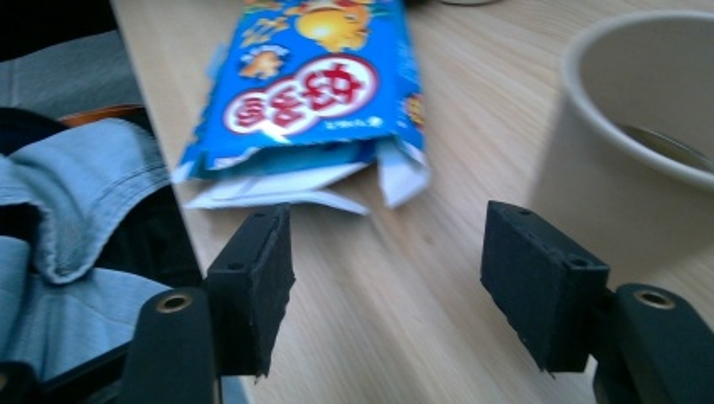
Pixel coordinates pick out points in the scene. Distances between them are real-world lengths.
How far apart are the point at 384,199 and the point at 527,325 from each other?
106 millimetres

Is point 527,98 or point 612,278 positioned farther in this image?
point 527,98

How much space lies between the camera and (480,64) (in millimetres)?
234

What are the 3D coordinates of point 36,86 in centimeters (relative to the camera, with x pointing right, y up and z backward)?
(-104.8, 37.7, -119.1)

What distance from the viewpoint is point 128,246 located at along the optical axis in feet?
0.729

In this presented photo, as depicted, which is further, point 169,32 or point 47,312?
point 169,32

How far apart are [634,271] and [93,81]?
1.494 meters

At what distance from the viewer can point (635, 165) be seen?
0.285 ft

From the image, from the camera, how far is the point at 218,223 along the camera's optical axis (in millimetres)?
180

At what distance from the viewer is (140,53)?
268 mm

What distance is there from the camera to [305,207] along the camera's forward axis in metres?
0.181

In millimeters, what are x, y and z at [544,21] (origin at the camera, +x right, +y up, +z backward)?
(133, 128, -257)

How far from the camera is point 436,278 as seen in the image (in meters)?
0.156

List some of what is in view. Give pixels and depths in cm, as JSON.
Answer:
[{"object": "small paper cup", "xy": [637, 147], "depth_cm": 8.4}, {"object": "denim sleeve", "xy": [68, 228], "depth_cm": 22.5}]

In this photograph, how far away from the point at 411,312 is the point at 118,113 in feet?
1.133

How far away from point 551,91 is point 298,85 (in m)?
0.149

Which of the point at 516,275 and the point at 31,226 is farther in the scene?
the point at 31,226

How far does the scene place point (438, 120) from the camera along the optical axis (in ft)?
0.684
